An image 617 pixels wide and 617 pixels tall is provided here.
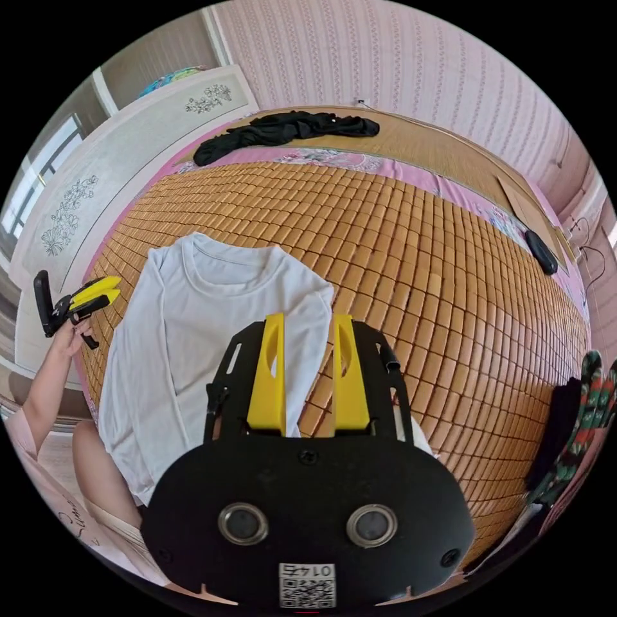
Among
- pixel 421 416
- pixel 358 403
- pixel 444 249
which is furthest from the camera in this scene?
pixel 444 249

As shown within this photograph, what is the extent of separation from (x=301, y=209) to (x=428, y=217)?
268 mm

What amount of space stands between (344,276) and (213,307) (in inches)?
8.32

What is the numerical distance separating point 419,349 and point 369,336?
0.182 metres

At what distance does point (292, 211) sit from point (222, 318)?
0.246m

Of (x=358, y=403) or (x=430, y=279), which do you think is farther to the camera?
(x=430, y=279)

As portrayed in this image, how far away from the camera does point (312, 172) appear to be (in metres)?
0.378

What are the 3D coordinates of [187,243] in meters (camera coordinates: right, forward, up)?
(-0.241, 0.305, 0.143)

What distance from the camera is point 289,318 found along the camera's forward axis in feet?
0.804

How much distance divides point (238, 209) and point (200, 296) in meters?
0.224

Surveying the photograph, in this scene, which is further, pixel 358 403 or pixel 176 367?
pixel 176 367

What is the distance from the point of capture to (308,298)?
0.248m

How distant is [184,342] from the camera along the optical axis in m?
0.258

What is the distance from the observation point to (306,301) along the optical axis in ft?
0.811

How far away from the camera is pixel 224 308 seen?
26.5 centimetres

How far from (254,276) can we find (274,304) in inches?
2.41

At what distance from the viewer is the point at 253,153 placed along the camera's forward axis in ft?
1.536

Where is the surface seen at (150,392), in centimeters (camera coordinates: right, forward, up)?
(-28.1, 23.6, -14.0)

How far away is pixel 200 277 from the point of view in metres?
0.290

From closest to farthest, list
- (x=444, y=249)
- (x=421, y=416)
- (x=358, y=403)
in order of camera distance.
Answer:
(x=358, y=403)
(x=421, y=416)
(x=444, y=249)

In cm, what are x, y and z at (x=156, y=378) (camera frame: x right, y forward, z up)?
(-26.2, 24.2, -11.3)

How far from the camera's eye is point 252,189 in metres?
0.381
